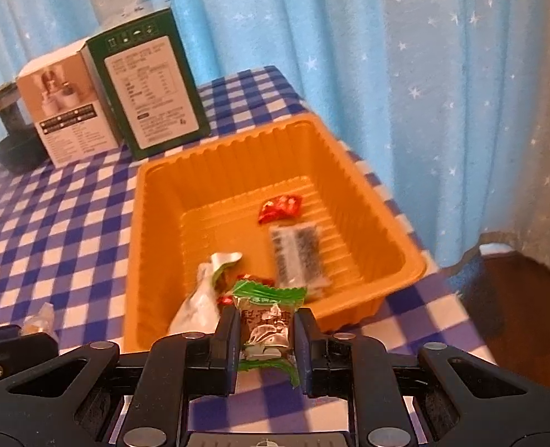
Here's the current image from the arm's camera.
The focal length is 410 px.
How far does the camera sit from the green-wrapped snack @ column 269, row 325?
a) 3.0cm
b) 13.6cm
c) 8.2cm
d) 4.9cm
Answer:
b
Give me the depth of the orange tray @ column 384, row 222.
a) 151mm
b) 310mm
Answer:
b
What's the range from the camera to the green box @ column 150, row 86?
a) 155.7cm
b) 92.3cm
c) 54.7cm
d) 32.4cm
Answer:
c
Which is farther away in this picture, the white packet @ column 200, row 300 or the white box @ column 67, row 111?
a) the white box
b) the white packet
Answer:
a
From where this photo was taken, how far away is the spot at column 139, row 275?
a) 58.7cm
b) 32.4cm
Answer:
b
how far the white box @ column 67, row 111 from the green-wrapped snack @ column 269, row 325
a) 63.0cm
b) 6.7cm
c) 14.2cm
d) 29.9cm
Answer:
a
